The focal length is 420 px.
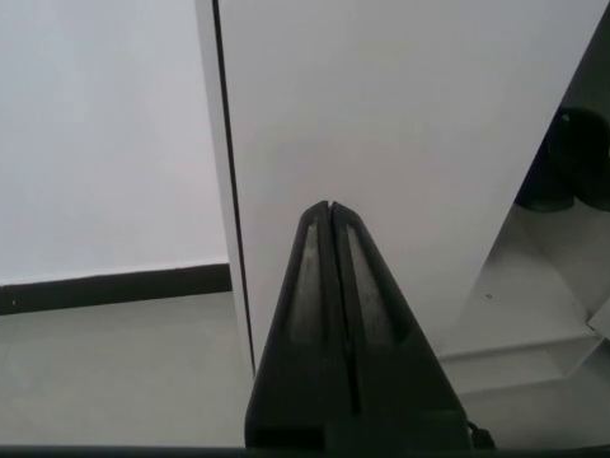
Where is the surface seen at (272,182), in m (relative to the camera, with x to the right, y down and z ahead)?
(-0.020, -0.029, 0.260)

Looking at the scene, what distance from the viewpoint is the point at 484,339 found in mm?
534

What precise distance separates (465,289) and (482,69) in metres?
0.228

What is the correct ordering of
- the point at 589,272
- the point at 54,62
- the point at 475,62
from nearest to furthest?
1. the point at 475,62
2. the point at 54,62
3. the point at 589,272

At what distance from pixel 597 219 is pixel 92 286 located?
0.730 m

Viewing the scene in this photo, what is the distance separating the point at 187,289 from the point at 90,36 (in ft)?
1.312

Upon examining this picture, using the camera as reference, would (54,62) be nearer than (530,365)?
Yes

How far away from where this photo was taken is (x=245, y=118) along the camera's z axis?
22.7 centimetres

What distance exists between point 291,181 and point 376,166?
0.057m

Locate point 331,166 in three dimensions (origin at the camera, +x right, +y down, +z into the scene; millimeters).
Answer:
(16, -39, 264)

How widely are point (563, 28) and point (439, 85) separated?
7.7cm

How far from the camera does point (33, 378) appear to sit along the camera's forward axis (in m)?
0.590

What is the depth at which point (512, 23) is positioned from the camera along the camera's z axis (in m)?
0.231

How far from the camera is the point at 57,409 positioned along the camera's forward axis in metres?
0.564

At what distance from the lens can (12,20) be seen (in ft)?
1.328

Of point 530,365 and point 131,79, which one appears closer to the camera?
point 131,79

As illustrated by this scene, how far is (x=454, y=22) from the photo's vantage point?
22.2 centimetres

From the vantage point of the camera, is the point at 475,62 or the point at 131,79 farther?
the point at 131,79

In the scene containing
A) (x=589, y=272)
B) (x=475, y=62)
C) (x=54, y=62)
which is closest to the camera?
(x=475, y=62)

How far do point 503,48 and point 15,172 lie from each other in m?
0.546

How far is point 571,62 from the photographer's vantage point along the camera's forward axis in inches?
10.18

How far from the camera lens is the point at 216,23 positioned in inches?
7.53

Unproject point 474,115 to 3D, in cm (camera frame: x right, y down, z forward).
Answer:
(10.7, -7.2, 26.7)
